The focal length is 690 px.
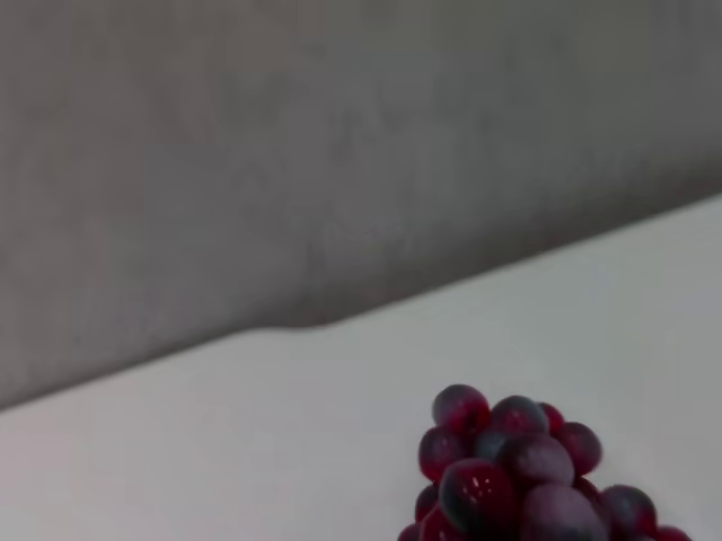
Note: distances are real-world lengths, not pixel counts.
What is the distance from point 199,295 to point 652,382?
0.256 metres

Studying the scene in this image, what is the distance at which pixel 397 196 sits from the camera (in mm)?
428

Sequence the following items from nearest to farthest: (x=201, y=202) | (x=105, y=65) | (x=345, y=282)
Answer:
(x=105, y=65) < (x=201, y=202) < (x=345, y=282)

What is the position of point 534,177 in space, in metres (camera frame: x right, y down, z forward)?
(0.118, -0.063, 0.452)

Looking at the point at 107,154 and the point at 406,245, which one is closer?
the point at 107,154

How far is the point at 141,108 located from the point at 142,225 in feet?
0.218

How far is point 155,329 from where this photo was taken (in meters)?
0.424

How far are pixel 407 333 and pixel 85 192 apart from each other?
0.635 feet

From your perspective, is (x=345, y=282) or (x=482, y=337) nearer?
(x=482, y=337)

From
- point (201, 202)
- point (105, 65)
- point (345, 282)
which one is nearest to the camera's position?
point (105, 65)

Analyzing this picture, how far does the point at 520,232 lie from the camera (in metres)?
0.469

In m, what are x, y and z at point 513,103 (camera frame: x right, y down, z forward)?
(0.098, -0.104, 0.422)

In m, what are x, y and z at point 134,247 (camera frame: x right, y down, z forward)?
(-0.125, -0.015, 0.394)

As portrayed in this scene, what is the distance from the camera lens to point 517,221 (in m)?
0.464

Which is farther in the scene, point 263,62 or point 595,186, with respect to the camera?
point 595,186

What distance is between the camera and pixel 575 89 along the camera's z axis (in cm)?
43.2

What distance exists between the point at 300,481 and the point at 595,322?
17.7cm

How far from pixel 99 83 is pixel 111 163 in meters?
0.042

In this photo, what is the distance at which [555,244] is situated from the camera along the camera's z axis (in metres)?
0.483

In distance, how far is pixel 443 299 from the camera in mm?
418

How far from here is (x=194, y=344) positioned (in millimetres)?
438

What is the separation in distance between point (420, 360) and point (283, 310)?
11.0 cm

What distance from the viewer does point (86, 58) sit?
343mm
